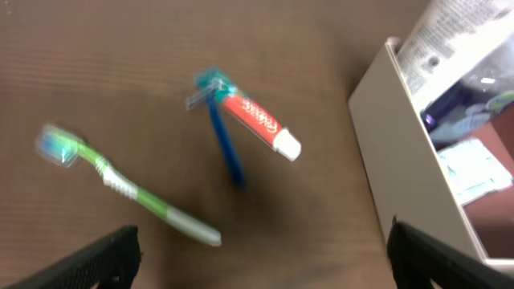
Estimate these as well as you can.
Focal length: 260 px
**Question:** aligned with the Colgate toothpaste tube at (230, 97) within 0.02 metres? Answer yes or no.
**Answer:** no

**Question:** Along the gripper's forward direction, how far do the fingertips have left to the Colgate toothpaste tube? Tell me briefly.
**Answer:** The Colgate toothpaste tube is 0.206 metres ahead.

